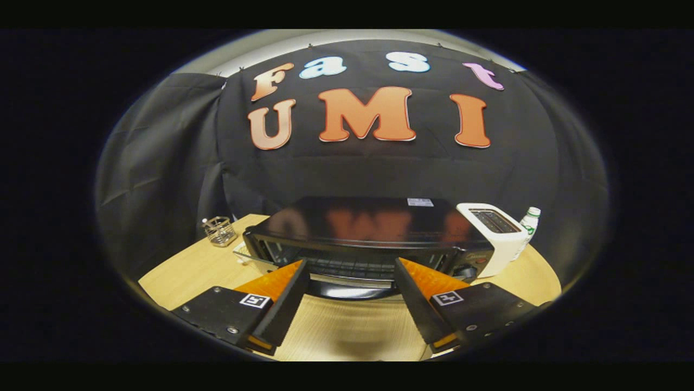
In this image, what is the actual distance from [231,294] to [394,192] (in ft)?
2.151

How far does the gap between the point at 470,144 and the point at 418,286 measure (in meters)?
0.679

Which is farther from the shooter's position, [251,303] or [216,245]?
[216,245]

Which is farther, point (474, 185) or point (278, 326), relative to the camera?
point (474, 185)

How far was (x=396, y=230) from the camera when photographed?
26.0 cm

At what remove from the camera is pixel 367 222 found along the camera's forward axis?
11.57 inches

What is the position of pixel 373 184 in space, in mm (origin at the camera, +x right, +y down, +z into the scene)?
(86, -81, 679)

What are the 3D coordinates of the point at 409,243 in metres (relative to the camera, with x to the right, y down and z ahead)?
(0.077, 0.061, 0.220)

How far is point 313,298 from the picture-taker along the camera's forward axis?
0.310 metres

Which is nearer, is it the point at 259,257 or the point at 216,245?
the point at 259,257

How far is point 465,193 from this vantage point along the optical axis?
606mm

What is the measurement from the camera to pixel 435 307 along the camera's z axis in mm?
69

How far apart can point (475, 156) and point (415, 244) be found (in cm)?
58.0

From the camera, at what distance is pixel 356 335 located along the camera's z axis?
0.218m

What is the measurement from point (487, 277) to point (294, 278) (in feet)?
1.314

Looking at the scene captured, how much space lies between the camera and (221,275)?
1.180 feet

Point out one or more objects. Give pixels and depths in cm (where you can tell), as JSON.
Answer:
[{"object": "handle", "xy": [349, 290]}, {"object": "toaster oven", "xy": [368, 239], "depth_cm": 23.5}, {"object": "wooden table", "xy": [347, 331], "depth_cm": 22.8}]

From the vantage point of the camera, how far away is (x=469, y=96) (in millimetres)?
451
